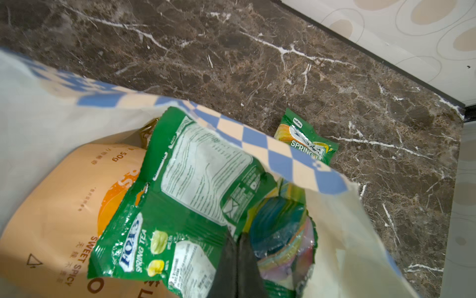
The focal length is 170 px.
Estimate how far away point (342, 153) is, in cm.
35.9
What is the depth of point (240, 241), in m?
0.083
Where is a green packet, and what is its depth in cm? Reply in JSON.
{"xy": [306, 140], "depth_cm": 31.7}
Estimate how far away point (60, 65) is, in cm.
29.3
